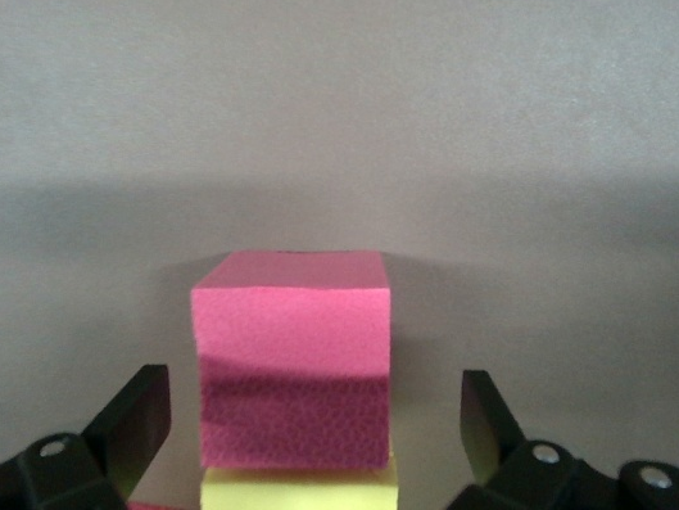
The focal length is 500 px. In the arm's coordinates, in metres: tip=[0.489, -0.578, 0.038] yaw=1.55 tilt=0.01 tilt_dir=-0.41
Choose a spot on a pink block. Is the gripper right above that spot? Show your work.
Pink block: pixel (290, 326)
Where the gripper would land: (316, 395)
Gap right in the picture ≈ -0.006 m
Gap up in the picture ≈ 0.029 m
Picture right, in the arm's axes = (cos(yaw), sin(yaw)) = (cos(1.55), sin(1.55)) = (0.021, 1.000)
Picture up, in the arm's axes = (-sin(yaw), cos(yaw)) = (-1.000, 0.021)
Move = gap right × picture right + gap up × picture up = -0.006 × (0.021, 1.000) + 0.029 × (-1.000, 0.021) = (-0.029, -0.005) m
Goal = tip + move = (0.489, -0.578) + (-0.029, -0.005) = (0.460, -0.583) m
Length of the move = √((-0.029)² + (-0.005)²) = 0.029 m
Lined up (within 0.02 m)? 0.029 ≥ 0.02, so no
